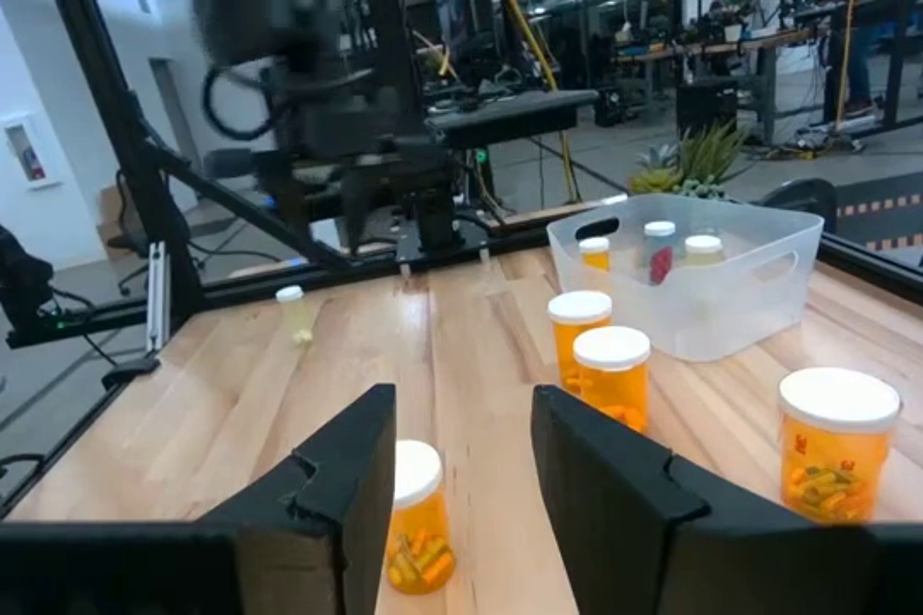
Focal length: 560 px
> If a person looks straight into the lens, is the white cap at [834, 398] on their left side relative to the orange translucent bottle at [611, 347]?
yes
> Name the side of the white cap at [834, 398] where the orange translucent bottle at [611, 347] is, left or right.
left
